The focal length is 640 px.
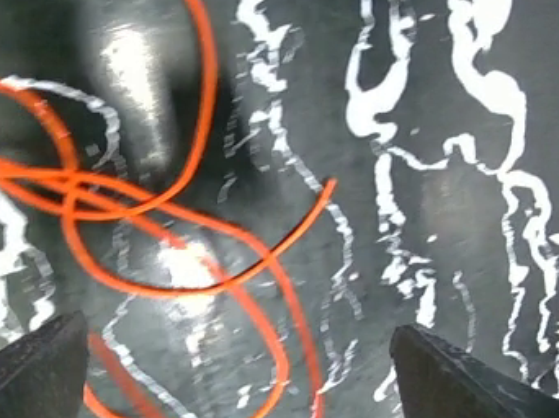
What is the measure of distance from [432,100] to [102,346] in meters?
0.13

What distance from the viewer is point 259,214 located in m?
0.21

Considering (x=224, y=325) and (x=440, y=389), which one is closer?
(x=440, y=389)

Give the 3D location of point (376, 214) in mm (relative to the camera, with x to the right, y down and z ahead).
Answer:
(33, 2, 219)

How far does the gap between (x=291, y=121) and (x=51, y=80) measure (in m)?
0.07

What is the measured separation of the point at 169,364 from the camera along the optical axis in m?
0.21

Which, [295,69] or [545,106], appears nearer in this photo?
[295,69]

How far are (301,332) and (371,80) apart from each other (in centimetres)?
8.8

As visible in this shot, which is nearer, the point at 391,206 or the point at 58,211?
the point at 58,211

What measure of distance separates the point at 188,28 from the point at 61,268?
8.0 cm

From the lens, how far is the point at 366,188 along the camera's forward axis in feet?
0.71

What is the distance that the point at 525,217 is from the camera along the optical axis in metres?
0.24

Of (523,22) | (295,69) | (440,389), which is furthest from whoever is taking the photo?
(523,22)

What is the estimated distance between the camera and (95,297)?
0.20 m

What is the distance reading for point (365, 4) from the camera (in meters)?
0.20

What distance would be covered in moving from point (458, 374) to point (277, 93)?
112 mm

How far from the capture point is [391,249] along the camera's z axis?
0.23 metres

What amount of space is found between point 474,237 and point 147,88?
0.420 feet

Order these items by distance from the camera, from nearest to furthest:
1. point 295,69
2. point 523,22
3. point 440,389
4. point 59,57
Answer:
1. point 440,389
2. point 59,57
3. point 295,69
4. point 523,22

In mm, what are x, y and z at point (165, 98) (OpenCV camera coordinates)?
(-33, -32, 187)

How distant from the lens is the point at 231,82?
0.19m

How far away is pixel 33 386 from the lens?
10.4 cm

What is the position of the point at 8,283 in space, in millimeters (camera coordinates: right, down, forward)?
(-81, 22, 186)
